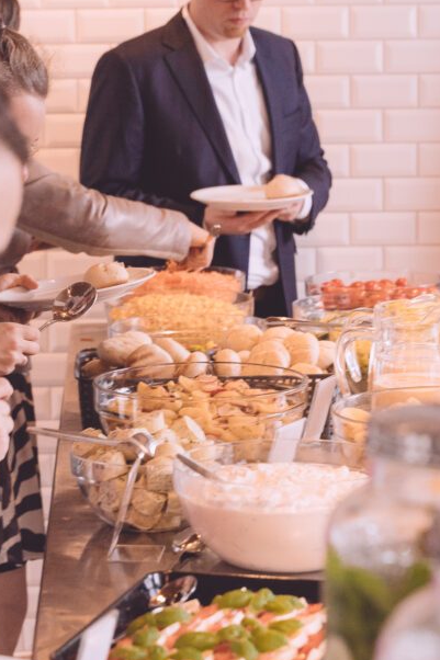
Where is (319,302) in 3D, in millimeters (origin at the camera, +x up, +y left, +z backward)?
(70, -246, -3136)

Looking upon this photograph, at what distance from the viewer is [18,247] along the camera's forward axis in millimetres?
3000

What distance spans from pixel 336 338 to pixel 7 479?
96 centimetres

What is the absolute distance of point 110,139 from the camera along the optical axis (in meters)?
4.45

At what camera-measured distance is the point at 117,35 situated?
4.81 m

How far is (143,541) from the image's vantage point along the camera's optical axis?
6.16ft

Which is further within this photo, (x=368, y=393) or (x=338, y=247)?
(x=338, y=247)

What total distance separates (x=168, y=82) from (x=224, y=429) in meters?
2.73

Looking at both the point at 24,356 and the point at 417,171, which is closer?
the point at 24,356

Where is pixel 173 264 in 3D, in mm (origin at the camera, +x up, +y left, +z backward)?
(169, 119, -3269)

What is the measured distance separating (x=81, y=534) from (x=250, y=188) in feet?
6.56

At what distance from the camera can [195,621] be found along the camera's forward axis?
146 centimetres

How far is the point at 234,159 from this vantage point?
179 inches

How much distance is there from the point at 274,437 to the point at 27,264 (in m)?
3.07

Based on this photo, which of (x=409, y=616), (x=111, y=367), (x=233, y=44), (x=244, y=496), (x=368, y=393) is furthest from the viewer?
(x=233, y=44)

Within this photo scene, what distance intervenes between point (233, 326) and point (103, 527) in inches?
35.0

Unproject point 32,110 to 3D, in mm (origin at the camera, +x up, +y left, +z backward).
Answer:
(440, 376, -2502)

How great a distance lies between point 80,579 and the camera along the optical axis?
1.72m

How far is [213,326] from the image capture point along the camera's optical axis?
2.72 metres

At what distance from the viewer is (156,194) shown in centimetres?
457

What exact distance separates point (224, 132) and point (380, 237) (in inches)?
34.9

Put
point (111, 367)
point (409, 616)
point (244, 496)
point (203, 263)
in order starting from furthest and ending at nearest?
point (203, 263), point (111, 367), point (244, 496), point (409, 616)

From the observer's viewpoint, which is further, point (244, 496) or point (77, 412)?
point (77, 412)
